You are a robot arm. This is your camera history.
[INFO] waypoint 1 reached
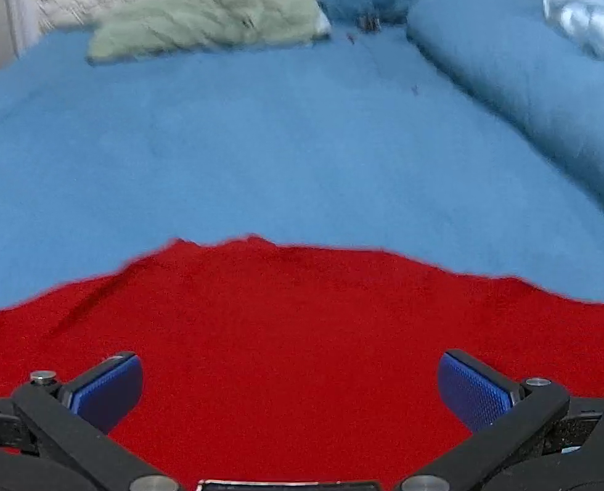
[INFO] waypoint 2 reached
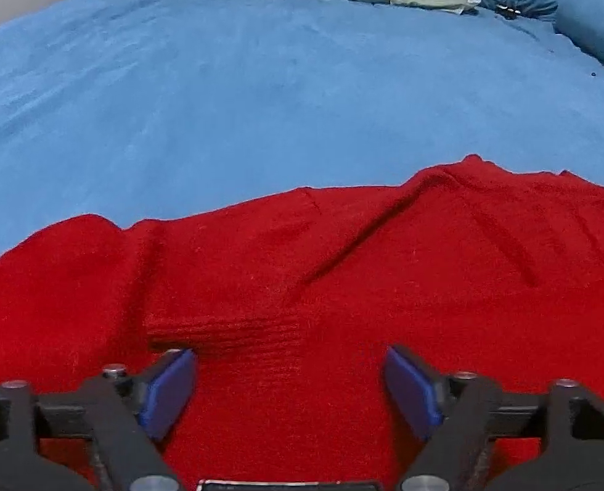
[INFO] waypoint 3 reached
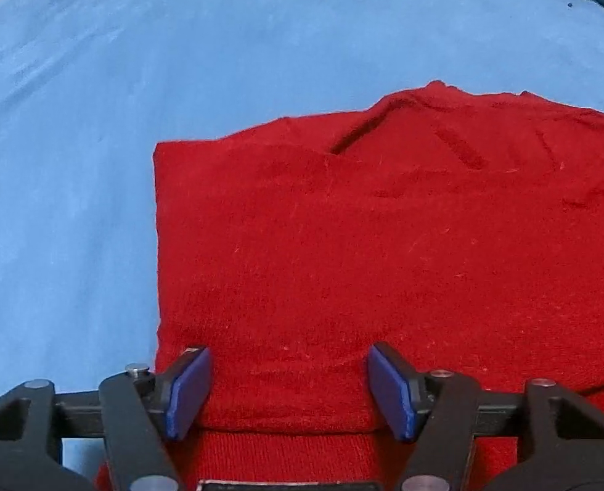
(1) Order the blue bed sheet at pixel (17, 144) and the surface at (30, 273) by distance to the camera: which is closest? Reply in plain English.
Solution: The surface at (30, 273) is the nearer one.
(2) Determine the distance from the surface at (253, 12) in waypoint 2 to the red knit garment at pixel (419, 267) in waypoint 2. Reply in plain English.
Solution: 605 millimetres or so.
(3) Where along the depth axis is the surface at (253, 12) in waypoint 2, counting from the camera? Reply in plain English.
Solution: Roughly 652 millimetres.
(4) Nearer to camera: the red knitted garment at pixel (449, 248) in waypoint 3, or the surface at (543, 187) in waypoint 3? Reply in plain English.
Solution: The red knitted garment at pixel (449, 248) in waypoint 3 sits closer.
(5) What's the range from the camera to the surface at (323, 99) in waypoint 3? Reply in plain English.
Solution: 291 millimetres, roughly.
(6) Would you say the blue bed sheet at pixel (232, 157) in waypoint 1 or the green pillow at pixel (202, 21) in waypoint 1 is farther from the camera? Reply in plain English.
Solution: That's the green pillow.
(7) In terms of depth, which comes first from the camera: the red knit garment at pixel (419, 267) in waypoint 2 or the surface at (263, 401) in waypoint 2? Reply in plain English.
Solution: The surface at (263, 401) in waypoint 2 sits closer.
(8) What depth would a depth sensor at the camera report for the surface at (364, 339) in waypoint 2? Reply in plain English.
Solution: Looks like 157 millimetres.
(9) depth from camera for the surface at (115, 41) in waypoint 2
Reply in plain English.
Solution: I'd say 462 millimetres.
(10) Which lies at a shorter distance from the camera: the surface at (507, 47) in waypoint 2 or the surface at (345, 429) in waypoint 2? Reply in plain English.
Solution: The surface at (345, 429) in waypoint 2 is closest.
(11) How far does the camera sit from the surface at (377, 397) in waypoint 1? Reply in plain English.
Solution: 329 millimetres.
